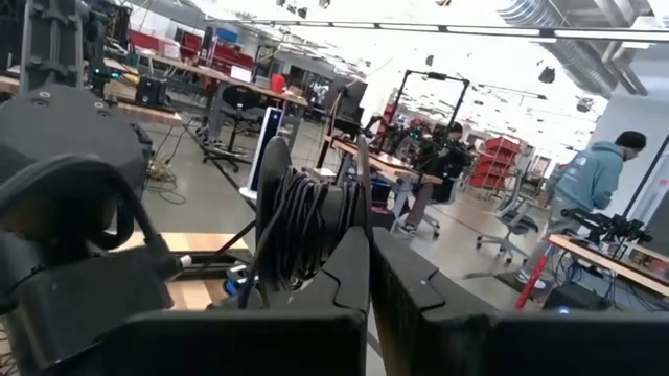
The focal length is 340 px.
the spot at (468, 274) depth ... 3.28 m
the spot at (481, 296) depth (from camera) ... 2.90 m
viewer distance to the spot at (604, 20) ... 3.53 m
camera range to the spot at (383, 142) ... 3.70 m
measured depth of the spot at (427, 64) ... 5.03 m
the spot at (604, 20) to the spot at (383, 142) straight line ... 2.66 m
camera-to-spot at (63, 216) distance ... 0.17 m
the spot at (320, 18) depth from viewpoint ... 5.24 m
